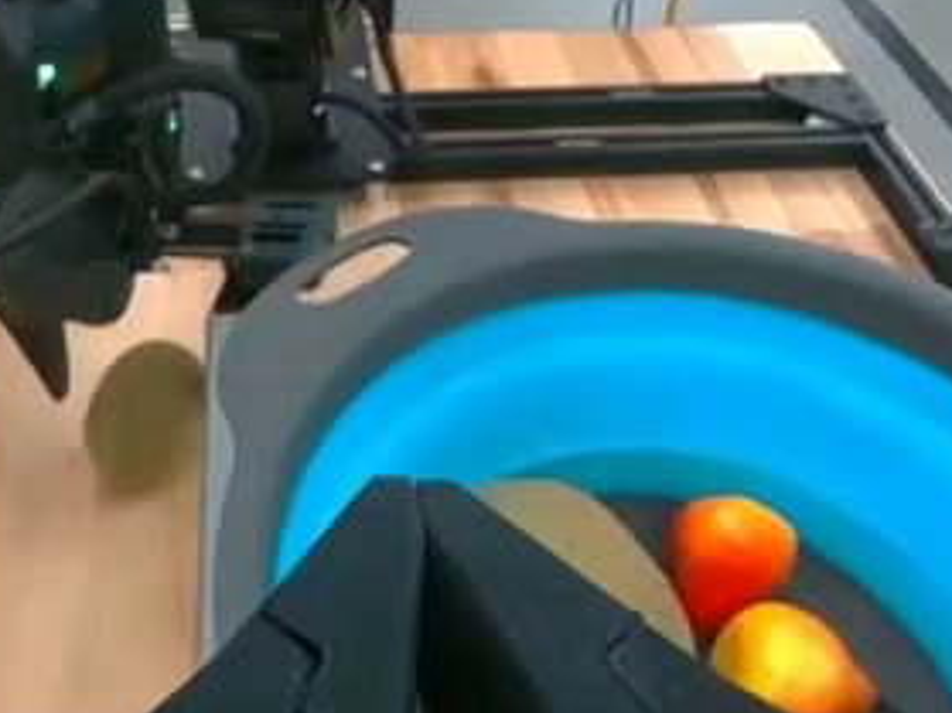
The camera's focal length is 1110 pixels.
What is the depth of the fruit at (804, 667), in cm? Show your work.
Actual span ≈ 3.6 cm
Endpoints: (732, 625), (870, 706)
Apparent span = √((870 - 732)² + (706 - 625)²) = 160 px
Depth = focal length · actual span / apparent span = 1110 · 3.6 / 160 = 25.0 cm
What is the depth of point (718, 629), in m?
0.28
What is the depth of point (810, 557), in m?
0.28
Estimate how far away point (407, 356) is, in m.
0.26
